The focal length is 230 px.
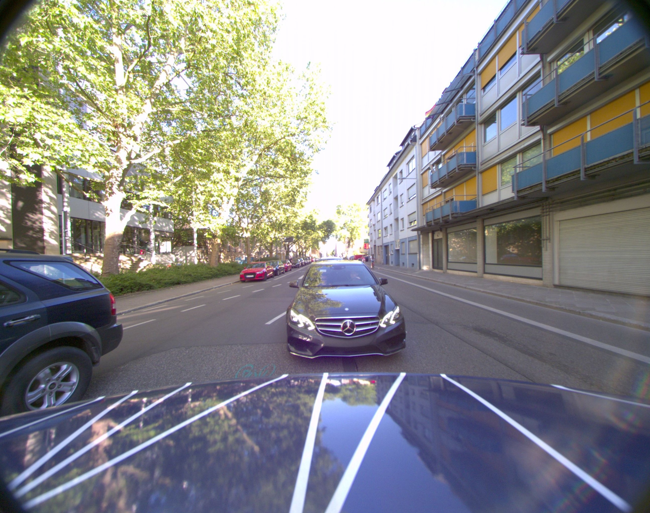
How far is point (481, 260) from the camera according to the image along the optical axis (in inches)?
511

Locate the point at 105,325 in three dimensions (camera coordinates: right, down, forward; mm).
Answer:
(-2769, 826, 2858)

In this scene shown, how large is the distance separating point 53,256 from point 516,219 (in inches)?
1013

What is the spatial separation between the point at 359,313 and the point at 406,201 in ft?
79.9

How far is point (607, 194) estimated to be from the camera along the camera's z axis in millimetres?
7133

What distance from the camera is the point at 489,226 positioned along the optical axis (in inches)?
487

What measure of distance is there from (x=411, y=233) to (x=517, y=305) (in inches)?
666

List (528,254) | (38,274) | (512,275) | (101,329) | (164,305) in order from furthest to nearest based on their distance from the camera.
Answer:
(528,254)
(512,275)
(164,305)
(101,329)
(38,274)

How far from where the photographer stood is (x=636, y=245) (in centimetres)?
647

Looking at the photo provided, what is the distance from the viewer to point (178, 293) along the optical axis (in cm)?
1144

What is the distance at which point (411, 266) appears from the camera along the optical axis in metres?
24.0

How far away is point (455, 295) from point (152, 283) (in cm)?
1468

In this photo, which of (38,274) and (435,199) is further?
(435,199)

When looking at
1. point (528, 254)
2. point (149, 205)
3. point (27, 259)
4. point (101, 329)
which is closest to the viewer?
point (101, 329)

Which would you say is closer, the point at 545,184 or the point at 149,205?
the point at 545,184

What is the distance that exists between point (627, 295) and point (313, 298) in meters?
9.47

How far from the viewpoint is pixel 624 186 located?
6630 millimetres

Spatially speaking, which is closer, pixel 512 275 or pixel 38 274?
pixel 38 274

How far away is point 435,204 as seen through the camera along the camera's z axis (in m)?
18.5

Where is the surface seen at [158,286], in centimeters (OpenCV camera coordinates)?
(-879, 145, 1200)

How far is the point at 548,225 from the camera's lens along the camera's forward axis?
896 centimetres

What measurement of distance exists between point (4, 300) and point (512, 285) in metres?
14.6

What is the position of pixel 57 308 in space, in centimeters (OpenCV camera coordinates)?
(-287, 53, 244)
